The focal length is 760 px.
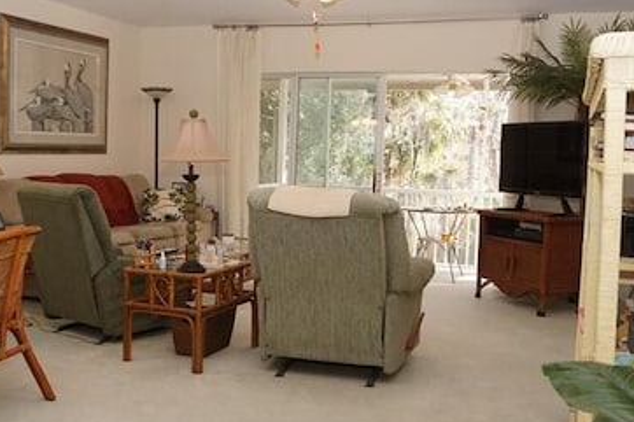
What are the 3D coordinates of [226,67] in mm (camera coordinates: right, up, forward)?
(-922, 1460, 7765)

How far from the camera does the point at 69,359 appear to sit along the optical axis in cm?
400

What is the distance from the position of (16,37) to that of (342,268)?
4.01 m

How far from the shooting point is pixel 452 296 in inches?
253

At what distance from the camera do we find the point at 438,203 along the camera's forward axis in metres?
8.42

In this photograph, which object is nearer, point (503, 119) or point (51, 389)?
point (51, 389)

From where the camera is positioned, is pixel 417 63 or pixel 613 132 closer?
pixel 613 132

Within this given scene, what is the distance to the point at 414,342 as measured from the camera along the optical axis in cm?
424

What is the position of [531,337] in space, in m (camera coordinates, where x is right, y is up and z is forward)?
(1.39, -0.82, 5.03)

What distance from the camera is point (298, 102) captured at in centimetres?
780

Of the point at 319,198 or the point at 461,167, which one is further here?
the point at 461,167

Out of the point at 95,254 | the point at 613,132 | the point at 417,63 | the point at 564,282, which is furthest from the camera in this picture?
the point at 417,63

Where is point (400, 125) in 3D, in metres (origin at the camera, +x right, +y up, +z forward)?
(0.92, 0.96, 8.62)

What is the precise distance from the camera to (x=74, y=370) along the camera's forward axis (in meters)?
3.82

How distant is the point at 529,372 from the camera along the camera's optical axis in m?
4.15

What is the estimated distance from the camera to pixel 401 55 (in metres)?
7.32

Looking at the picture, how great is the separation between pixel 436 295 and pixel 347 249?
3.11 metres

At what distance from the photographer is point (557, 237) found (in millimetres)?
5825

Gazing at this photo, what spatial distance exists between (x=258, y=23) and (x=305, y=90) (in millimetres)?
815

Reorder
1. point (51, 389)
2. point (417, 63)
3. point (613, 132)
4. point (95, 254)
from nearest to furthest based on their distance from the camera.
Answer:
point (613, 132), point (51, 389), point (95, 254), point (417, 63)

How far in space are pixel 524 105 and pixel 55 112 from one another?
416 centimetres

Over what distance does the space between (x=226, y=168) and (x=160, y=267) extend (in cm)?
372

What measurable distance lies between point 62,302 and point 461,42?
445 centimetres
